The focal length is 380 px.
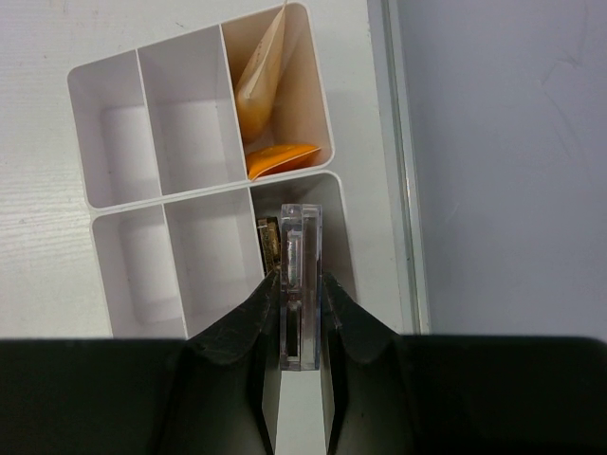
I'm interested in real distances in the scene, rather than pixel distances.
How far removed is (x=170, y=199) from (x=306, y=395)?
221mm

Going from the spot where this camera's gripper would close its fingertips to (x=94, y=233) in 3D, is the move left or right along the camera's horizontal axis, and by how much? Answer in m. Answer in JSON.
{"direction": "left", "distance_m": 0.128}

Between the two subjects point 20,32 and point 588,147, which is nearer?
point 588,147

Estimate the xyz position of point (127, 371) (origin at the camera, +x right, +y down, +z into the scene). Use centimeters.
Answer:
(-1.5, 1.3, 3.2)

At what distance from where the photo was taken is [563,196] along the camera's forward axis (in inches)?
10.34

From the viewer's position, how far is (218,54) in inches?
9.38

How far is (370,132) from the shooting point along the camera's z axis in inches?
14.04

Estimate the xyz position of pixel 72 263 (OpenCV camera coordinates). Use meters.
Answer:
(-0.179, 0.029, 0.292)

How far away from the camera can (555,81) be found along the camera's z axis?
259mm

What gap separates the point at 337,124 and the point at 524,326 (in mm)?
237

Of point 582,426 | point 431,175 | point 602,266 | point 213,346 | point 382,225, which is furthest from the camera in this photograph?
point 431,175

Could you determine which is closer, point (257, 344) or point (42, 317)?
point (257, 344)

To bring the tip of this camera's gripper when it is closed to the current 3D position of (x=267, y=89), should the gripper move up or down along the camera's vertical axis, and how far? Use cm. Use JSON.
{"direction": "up", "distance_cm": 10.1}

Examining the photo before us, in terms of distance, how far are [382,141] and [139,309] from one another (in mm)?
263

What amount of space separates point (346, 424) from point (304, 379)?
291 millimetres

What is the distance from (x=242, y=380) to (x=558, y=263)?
0.292 metres

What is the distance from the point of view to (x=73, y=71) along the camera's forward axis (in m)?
0.230

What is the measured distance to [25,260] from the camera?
0.284 metres

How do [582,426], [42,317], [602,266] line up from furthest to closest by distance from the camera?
1. [42,317]
2. [602,266]
3. [582,426]

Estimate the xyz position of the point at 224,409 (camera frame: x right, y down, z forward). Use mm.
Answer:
(-11, 27, 55)

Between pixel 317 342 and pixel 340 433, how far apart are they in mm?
51

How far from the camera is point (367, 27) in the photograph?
35.9 centimetres

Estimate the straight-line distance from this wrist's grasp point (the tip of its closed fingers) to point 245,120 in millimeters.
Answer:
126

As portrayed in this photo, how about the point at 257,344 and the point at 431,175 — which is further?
the point at 431,175

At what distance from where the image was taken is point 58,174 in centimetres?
29.1

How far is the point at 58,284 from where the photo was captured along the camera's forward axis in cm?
28.9

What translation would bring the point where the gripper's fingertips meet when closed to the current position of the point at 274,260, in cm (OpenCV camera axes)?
(-1.4, -0.2, 5.8)
